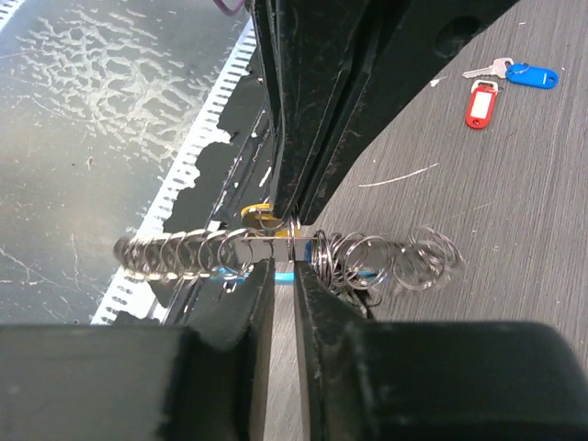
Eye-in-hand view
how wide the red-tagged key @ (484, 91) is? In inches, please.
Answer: Somewhere near 0.9 inches.
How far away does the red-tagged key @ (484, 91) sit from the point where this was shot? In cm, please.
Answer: Maybe 36.2 centimetres.
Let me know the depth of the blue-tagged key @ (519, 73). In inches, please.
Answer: About 14.4 inches from the camera.
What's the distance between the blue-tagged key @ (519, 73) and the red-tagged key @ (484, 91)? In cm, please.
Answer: They're about 4.3 centimetres apart.
